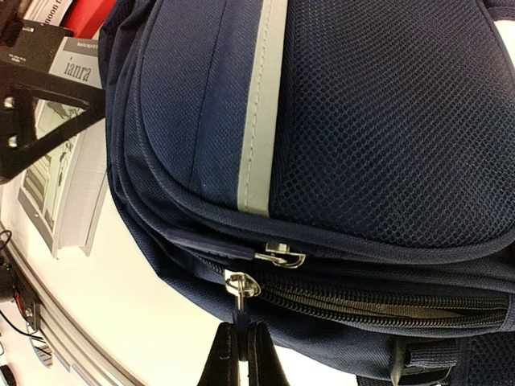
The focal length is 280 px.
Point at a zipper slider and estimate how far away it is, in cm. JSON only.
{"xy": [274, 248], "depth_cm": 10.0}
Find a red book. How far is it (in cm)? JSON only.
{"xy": [86, 16], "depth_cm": 27.8}
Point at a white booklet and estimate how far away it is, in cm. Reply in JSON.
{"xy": [63, 188], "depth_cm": 22.7}
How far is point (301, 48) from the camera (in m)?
0.100
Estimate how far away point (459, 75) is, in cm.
8.2
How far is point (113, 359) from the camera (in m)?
0.252
